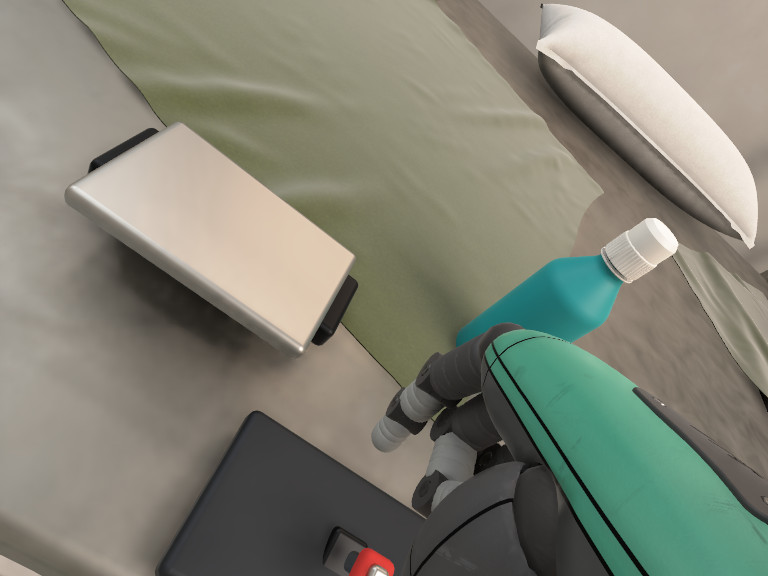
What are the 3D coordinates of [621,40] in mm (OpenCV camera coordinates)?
(523, -545, 1050)

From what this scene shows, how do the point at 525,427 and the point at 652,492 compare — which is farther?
the point at 525,427

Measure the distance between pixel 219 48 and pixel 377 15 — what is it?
0.395 metres

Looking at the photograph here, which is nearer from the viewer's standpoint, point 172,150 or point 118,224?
point 118,224

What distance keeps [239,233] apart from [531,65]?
117.4 centimetres

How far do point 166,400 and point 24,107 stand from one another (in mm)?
217

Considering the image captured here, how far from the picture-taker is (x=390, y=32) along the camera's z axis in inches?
29.99

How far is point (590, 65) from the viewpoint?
104.0cm

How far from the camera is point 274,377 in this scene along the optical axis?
0.309 meters

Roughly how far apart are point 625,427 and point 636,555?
24 mm

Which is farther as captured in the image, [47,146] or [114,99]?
[114,99]

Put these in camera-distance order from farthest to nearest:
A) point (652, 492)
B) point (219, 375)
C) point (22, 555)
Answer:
1. point (219, 375)
2. point (22, 555)
3. point (652, 492)

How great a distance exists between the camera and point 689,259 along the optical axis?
1.091 meters

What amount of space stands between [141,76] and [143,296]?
0.667ft

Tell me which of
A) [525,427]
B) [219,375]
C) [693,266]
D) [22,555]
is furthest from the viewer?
[693,266]

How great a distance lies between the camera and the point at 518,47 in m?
1.247

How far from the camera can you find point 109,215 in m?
0.246

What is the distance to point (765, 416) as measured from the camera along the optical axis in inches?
32.30

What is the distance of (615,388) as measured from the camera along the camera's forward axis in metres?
0.101

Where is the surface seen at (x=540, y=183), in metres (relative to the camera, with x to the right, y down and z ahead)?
(0.259, -0.173, 0.790)

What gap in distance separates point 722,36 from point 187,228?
2.122 meters

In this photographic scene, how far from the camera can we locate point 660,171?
3.862 ft

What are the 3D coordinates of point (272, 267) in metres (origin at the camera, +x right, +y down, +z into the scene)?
(-0.068, -0.012, 0.289)
